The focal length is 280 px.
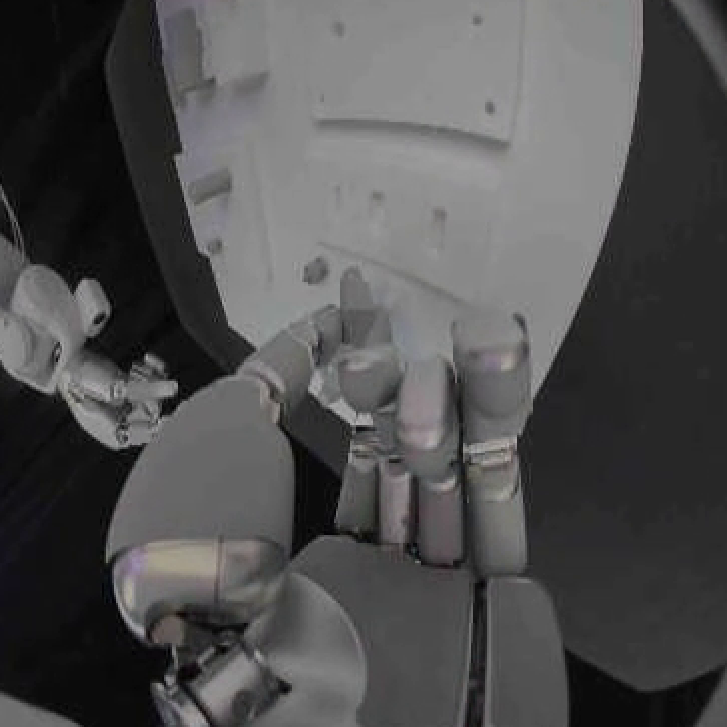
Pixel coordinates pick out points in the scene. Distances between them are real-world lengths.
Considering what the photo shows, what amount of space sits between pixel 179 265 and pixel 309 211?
438 millimetres

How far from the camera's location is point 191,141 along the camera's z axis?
0.22 m

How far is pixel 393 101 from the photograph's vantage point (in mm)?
113

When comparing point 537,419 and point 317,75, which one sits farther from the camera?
point 537,419

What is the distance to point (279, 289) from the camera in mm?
263

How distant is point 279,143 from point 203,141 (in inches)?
4.74

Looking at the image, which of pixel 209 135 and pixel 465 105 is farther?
pixel 209 135

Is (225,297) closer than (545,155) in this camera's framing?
No

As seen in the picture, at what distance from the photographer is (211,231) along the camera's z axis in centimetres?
26.6

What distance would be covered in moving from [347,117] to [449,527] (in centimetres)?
16.1

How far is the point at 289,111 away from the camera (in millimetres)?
152

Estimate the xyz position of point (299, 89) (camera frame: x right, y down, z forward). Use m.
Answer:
(-0.036, -0.140, 0.140)

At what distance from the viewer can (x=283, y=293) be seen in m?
0.26

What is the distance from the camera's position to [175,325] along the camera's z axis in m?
1.41

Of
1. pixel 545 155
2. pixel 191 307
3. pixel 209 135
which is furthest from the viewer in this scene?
pixel 191 307

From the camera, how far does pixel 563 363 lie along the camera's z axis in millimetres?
140

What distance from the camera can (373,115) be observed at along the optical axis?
4.78 inches

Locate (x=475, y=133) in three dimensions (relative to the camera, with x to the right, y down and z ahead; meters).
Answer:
(0.051, -0.081, 0.103)

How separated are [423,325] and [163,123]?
1.269 ft

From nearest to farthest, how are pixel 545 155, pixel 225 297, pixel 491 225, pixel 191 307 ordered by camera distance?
pixel 545 155 → pixel 491 225 → pixel 225 297 → pixel 191 307

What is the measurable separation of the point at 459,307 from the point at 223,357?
1.769 ft

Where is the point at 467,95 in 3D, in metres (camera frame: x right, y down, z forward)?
(0.048, -0.094, 0.096)

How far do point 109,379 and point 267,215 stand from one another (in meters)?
0.20
